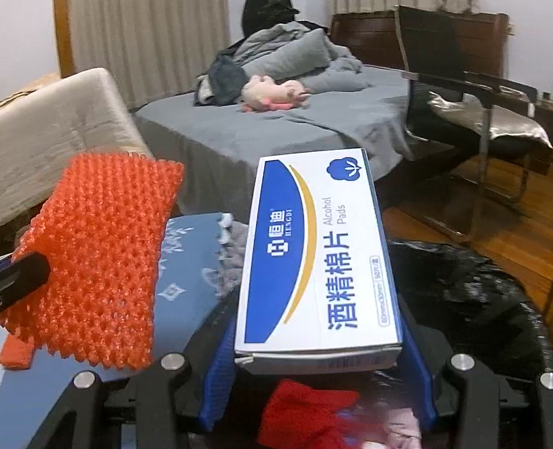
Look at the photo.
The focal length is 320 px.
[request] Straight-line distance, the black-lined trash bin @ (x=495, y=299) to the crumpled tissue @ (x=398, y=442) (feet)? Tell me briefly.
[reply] About 0.6 feet, straight-line.
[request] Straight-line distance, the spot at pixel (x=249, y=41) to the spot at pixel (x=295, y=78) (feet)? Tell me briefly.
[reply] About 1.4 feet, straight-line.
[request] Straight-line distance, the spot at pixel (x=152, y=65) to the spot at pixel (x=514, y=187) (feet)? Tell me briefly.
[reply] About 9.4 feet, straight-line.
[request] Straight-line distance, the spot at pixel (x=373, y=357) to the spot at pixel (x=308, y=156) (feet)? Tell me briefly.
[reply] About 0.3 feet, straight-line.
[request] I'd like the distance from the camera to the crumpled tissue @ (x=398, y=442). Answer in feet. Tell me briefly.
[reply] Roughly 0.9 feet.
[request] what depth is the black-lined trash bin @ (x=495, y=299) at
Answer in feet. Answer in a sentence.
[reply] It's 0.8 feet away.
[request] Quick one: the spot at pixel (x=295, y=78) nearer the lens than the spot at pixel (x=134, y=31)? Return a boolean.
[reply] True
